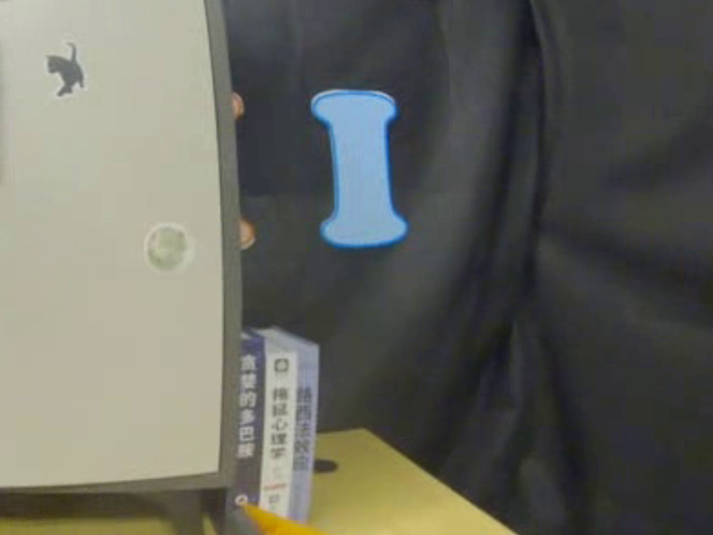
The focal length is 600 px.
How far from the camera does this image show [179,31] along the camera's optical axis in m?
0.49

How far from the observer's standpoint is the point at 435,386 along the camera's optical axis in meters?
1.15

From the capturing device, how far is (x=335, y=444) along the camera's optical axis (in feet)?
3.32

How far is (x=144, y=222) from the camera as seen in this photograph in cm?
47.4

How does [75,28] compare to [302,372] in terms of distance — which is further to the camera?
[302,372]

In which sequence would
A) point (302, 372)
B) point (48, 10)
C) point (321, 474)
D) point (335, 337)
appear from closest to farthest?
1. point (48, 10)
2. point (302, 372)
3. point (321, 474)
4. point (335, 337)

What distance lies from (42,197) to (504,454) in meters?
1.17

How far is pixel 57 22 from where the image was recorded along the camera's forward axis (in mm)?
433

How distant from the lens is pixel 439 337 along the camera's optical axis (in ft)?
3.76

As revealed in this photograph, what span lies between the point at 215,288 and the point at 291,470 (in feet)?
0.96

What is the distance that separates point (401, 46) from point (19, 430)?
1.00 metres

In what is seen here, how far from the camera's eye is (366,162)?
105.8 centimetres

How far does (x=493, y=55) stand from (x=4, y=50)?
977 mm

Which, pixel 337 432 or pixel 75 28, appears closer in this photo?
pixel 75 28

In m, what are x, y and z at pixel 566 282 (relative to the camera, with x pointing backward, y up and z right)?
(-1.143, -0.031, 0.442)

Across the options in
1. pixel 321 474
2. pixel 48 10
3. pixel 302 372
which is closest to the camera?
pixel 48 10

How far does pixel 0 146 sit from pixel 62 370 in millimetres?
230

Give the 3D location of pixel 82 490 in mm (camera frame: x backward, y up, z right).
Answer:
(-470, -244, -239)

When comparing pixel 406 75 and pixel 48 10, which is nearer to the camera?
pixel 48 10

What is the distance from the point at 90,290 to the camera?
1.491ft

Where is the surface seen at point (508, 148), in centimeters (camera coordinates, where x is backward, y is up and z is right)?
(-115.7, 26.0, 33.1)

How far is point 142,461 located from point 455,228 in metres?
0.78

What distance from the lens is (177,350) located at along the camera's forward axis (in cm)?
49.4
